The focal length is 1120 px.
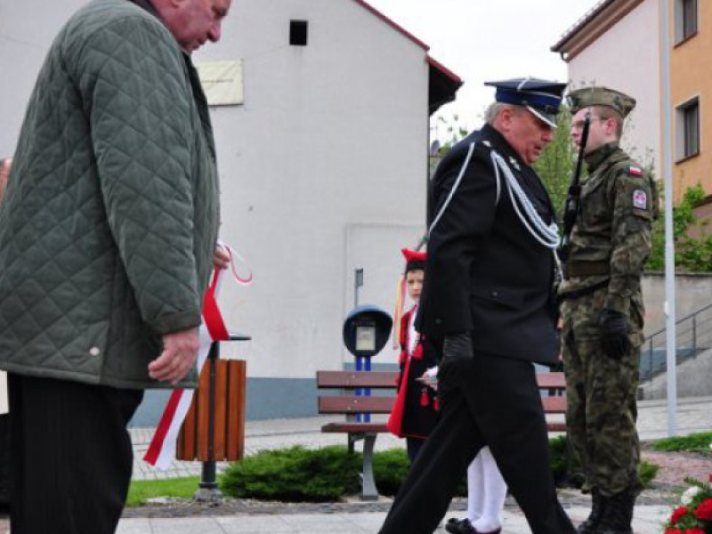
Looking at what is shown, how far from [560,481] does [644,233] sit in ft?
11.5

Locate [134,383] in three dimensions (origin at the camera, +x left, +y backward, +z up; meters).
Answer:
(0.57, -2.94, -0.30)

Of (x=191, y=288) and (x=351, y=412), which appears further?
(x=351, y=412)

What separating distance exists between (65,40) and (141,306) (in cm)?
78

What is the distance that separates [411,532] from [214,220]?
6.04 feet

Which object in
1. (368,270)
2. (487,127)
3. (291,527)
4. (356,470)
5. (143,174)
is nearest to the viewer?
(143,174)

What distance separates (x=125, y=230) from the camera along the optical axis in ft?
9.25

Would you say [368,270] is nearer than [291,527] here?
No

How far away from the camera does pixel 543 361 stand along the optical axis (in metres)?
4.65

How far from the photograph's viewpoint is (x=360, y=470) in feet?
28.3

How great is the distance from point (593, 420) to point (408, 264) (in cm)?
251

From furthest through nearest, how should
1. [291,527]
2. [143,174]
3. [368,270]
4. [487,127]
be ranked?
[368,270] → [291,527] → [487,127] → [143,174]

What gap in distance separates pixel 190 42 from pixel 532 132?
208 cm

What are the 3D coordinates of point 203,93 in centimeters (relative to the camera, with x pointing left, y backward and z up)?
(45, -331, 51)

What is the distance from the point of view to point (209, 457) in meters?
8.02

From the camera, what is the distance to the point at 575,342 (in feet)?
19.3

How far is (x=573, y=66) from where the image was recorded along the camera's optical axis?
3823cm

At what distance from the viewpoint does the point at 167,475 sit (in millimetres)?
11105

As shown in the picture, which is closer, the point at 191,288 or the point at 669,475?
the point at 191,288

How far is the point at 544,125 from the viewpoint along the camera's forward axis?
16.2 ft

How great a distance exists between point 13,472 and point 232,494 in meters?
5.41

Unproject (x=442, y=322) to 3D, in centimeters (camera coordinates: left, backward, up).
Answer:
(-34, -442, -22)

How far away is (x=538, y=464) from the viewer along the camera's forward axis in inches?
174
